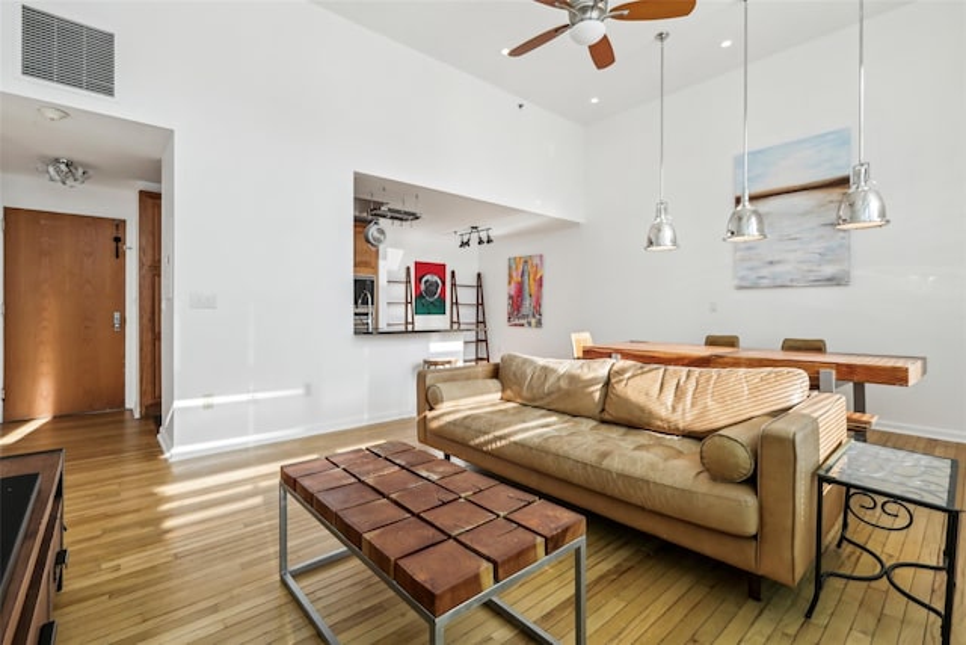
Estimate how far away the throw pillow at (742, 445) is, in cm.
168.0
